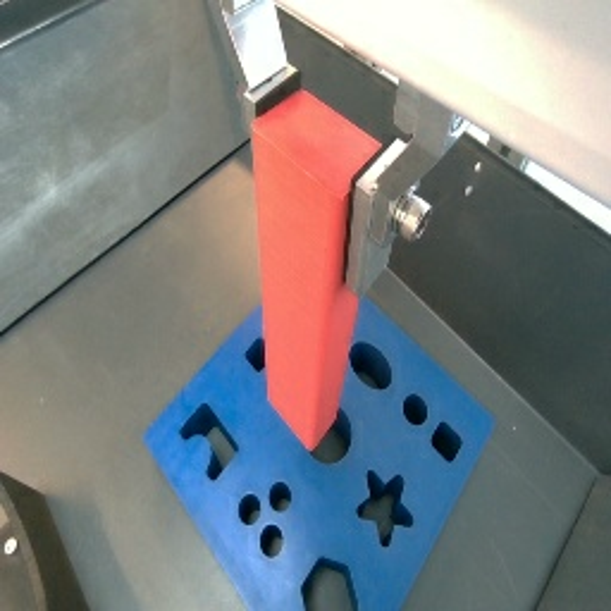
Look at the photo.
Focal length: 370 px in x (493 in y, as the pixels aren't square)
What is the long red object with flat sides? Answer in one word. Block
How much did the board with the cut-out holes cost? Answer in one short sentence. I can't tell what it cost from the photo.
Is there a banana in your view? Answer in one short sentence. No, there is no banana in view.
From this vantage point, how far off is the point at (x=363, y=507)? Answer in cm. Approximately 32.2 centimetres
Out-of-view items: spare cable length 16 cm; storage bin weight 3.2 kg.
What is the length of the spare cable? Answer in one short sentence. The spare cable is 16 cm long.
